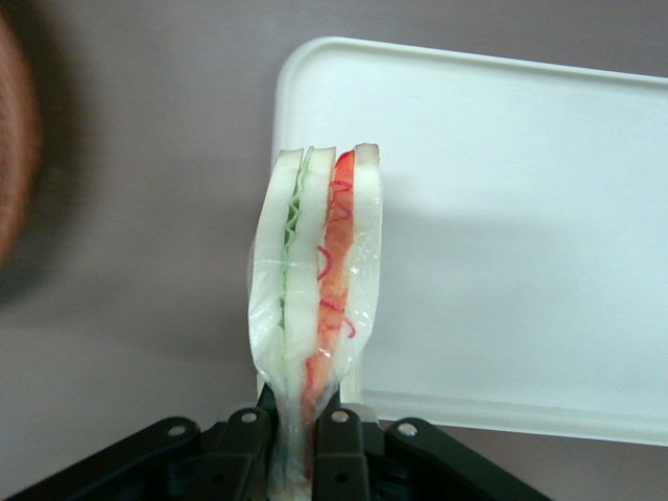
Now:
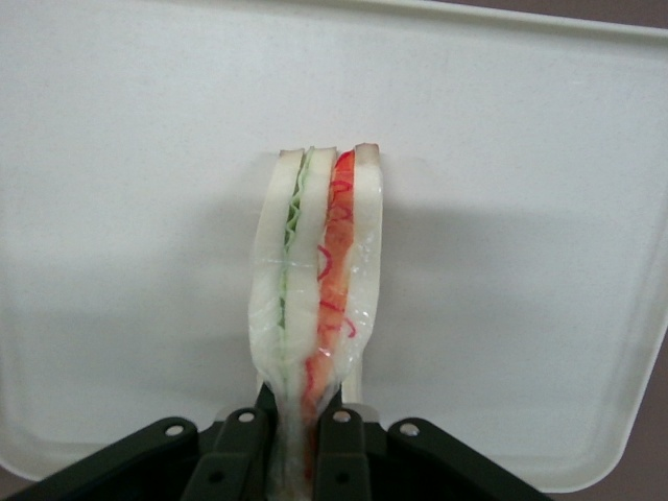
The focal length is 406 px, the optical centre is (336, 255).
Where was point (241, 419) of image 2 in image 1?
on the gripper
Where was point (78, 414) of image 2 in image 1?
hidden
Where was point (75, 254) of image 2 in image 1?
hidden
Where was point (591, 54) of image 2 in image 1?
out of view
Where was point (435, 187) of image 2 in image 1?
[617, 204]
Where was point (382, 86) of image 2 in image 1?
[590, 131]
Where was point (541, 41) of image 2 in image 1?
out of view
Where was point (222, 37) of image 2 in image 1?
[482, 94]
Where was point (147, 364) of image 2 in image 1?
[380, 327]
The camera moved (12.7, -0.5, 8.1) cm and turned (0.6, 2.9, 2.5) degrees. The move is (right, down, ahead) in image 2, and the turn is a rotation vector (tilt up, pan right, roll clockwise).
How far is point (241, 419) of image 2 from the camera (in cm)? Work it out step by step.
In image 1: it moves with the camera, so can't triangulate
Depth: about 11.7 cm
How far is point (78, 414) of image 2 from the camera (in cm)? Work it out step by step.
In image 1: hidden, so can't triangulate
Depth: about 23.6 cm
